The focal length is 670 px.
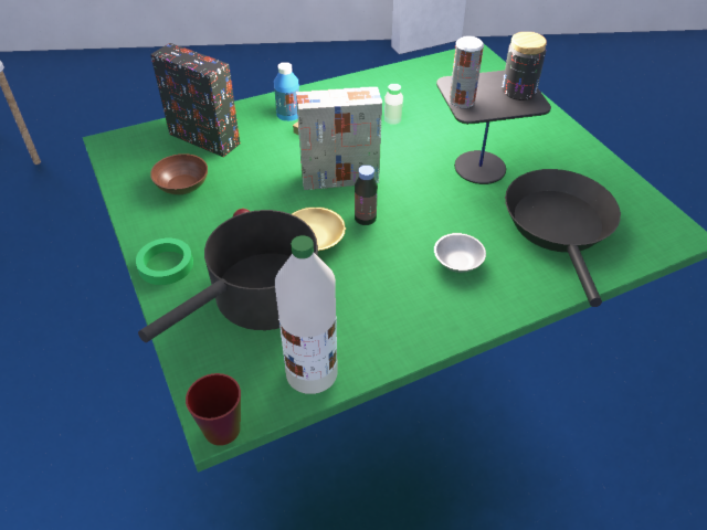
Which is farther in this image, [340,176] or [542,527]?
[542,527]

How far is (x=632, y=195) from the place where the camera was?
148.2cm

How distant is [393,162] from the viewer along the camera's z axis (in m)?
1.56

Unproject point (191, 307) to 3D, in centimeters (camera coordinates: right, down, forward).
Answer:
(-26.0, 6.9, 109.7)

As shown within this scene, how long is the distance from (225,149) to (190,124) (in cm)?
9.7

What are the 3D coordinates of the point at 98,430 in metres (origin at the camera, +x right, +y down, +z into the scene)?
(-0.758, 0.492, 2.041)

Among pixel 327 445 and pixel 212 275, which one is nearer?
pixel 212 275

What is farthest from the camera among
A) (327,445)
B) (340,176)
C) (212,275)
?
(327,445)

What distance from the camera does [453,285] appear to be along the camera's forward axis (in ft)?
4.25

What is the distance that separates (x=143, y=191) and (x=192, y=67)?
0.29 meters

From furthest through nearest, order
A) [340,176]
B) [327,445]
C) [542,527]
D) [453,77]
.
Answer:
[327,445] → [542,527] → [340,176] → [453,77]

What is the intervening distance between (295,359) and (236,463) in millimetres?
1024

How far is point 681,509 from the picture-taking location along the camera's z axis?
1.86 meters

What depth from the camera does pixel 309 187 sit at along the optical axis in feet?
4.87

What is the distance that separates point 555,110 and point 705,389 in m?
1.09

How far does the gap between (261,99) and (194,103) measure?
27.0cm

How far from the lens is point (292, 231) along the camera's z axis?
1.29 metres

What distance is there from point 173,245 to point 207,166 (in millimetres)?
227

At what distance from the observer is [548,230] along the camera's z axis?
139.8cm

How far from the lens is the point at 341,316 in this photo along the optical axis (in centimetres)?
124.4

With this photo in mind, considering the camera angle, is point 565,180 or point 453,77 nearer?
point 453,77

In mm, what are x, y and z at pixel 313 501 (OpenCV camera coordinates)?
(-112, 660, 1883)

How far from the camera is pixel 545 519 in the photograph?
1842mm
